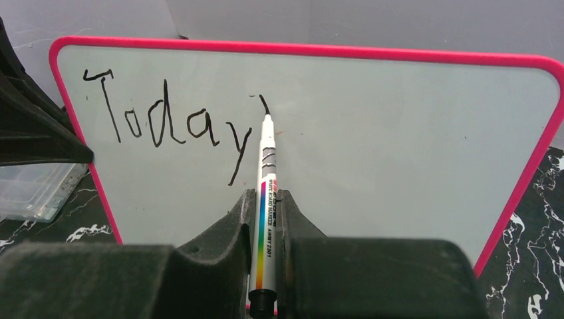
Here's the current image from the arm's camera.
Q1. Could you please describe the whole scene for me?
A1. A black gripper holds a white marker with a rainbow-coloured stripe against a white board with a pinkish-red border. The word "Today" is handwritten on the board in dark ink, with a further short stroke after it. Behind the board are a grey surface, a clear plastic container and a dark surface with white veins.

Q2. What's the distance to the whiteboard marker located at (267,156) from the camera position? Tell me briefly.
A2. Somewhere near 16.4 cm.

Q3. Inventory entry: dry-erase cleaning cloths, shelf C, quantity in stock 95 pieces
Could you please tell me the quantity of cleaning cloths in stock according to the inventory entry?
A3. The inventory entry lists 95 pieces in stock.

Q4. 200 cm — is point (224,20) closer than that to the camera?
A4. Yes

Q5. Looking at this photo, what's the depth of point (331,96)? Tell me briefly.
A5. I'd say 18.4 cm.

Q6. please estimate depth for point (383,166)
Tell me briefly.
A6. 20.0 cm.

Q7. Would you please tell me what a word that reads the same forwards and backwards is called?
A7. Such a word is called a palindrome.

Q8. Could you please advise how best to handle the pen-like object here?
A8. Grip it firmly, press the tip lightly

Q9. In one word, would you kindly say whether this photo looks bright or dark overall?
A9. Bright

